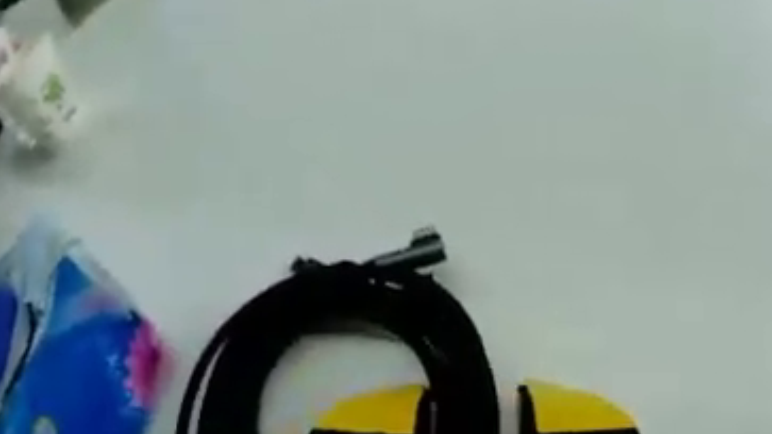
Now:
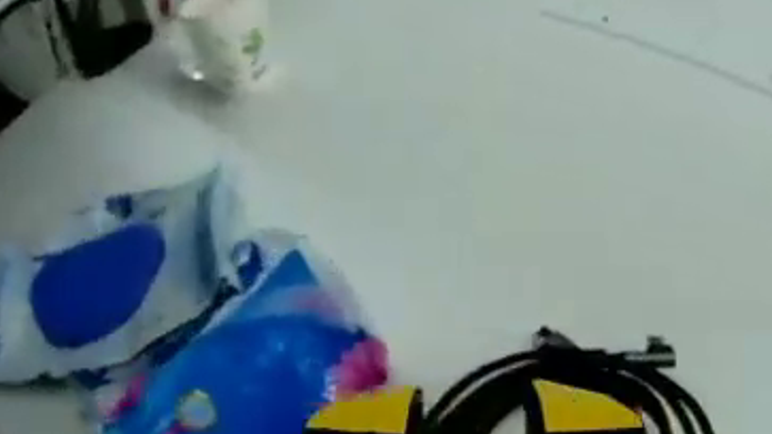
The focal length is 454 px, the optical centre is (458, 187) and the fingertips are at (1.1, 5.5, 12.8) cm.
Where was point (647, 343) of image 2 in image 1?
[412, 238]
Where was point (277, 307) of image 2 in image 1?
[74, 317]
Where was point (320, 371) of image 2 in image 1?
[118, 365]
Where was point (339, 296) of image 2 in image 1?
[113, 289]
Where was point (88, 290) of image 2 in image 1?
out of view
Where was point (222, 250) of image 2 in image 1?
[40, 283]
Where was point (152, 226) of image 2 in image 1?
[5, 287]
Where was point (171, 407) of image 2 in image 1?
out of view
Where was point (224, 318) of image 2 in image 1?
[38, 341]
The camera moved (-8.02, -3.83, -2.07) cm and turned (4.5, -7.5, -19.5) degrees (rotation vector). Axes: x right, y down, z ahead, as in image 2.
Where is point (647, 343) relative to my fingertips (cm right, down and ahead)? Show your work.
Match in image 1: (412, 238)
Lens distortion: too large to triangulate
Estimated depth ≈ 17.8 cm
Right of the camera ≈ 8.3 cm
Down from the camera ≈ 6.9 cm
From the fingertips = (right, down, depth) - fingertips = (8.3, 6.9, 17.8) - (1.1, 5.5, 12.8) = (7.2, 1.4, 5.0) cm
Is that point where the fingertips would close? no
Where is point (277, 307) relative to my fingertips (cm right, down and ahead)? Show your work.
Match in image 1: (74, 317)
Lens distortion: too large to triangulate
Estimated depth ≈ 17.3 cm
Right of the camera ≈ -7.5 cm
Down from the camera ≈ 5.0 cm
From the fingertips = (right, down, depth) - fingertips = (-7.5, 5.0, 17.3) - (1.1, 5.5, 12.8) = (-8.6, -0.5, 4.5) cm
Is that point where the fingertips would close? no
